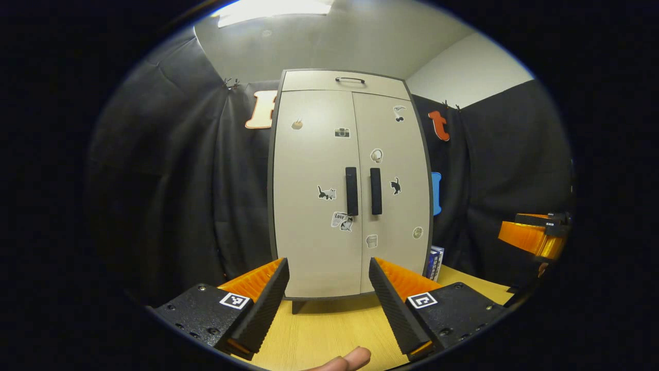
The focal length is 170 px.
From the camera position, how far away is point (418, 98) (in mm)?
840

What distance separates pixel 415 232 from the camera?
44.4 cm

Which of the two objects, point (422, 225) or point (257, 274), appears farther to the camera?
point (422, 225)

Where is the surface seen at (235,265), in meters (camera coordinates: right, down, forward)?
(-0.497, 0.470, 0.681)

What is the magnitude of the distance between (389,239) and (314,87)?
61.6 cm

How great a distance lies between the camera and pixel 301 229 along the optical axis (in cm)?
41.3

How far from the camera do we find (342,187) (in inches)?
17.02

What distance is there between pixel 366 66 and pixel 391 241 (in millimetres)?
1935

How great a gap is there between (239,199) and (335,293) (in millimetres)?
661

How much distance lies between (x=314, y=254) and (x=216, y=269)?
603 millimetres

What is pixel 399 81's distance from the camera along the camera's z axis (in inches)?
20.40

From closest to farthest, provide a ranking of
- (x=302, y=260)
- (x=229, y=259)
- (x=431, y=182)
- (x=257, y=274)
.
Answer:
(x=257, y=274) → (x=302, y=260) → (x=431, y=182) → (x=229, y=259)

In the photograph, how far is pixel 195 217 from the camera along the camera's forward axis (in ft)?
1.786

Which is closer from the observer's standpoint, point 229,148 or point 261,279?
point 261,279

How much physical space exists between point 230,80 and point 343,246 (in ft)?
4.170

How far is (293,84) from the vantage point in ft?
1.564

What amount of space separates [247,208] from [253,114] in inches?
23.35

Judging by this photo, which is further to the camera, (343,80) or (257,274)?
(343,80)

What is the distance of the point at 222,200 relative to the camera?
703 millimetres

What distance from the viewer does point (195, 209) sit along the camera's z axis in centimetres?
55.0

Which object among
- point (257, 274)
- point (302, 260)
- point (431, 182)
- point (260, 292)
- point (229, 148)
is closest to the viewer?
point (260, 292)

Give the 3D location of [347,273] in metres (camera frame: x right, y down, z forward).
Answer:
(0.055, 0.280, 0.415)

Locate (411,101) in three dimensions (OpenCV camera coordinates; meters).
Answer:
(0.322, -0.380, 0.498)
